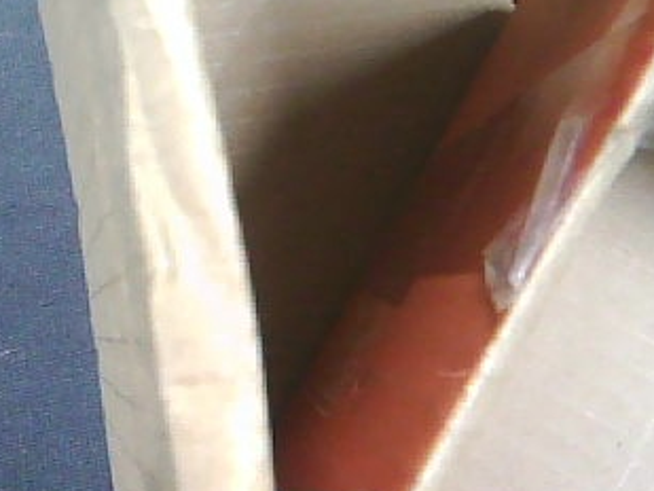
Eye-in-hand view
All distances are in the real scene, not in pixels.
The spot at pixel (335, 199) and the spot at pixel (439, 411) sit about five inches from each other.
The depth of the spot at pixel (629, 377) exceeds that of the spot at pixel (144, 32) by nine inches.
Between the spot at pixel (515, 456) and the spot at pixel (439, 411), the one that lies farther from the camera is the spot at pixel (515, 456).
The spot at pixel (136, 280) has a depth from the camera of four inches.
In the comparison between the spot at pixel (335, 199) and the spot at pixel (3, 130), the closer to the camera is the spot at pixel (335, 199).
